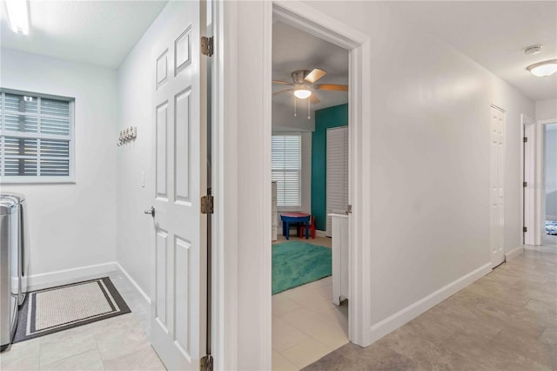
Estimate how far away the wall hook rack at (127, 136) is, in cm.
313.5
